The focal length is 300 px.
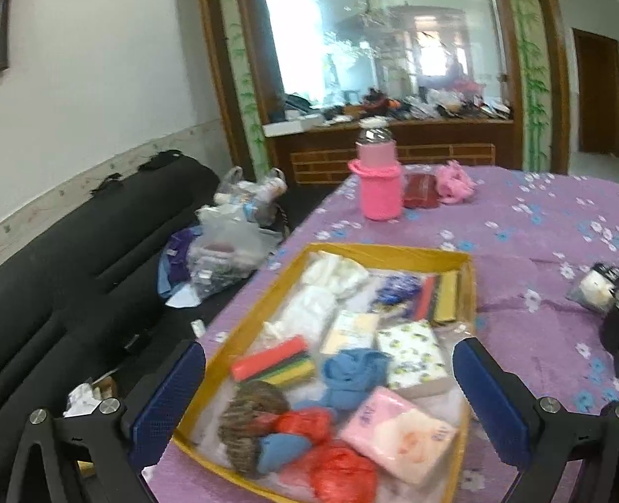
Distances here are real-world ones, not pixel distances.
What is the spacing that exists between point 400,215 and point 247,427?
455mm

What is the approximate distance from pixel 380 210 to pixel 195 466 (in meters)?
0.488

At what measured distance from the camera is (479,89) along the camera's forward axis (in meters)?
1.100

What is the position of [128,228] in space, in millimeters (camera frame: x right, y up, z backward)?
(-668, 86, -986)

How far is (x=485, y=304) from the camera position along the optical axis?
12.38 inches

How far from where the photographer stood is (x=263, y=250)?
1075mm

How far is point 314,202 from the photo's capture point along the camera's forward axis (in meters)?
1.320

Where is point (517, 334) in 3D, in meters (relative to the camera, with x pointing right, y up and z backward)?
(0.221, -0.089, -0.264)

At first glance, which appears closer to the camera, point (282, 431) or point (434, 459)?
point (434, 459)

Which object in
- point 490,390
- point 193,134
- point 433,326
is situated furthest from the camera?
point 193,134

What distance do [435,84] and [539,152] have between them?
0.605 m

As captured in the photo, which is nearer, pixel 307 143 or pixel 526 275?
pixel 526 275

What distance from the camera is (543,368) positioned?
21.7 centimetres

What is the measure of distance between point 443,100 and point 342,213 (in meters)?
0.902

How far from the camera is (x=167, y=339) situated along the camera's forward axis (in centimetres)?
85.3

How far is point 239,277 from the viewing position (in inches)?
41.01

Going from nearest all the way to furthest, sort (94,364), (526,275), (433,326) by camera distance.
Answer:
(433,326)
(526,275)
(94,364)

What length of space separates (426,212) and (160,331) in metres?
0.857

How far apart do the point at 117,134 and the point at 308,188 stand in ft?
3.098

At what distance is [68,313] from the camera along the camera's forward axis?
715 millimetres

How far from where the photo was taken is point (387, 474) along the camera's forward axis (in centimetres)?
18.3

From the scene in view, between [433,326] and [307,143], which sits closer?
[433,326]

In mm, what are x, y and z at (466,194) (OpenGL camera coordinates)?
(315, 117, -553)
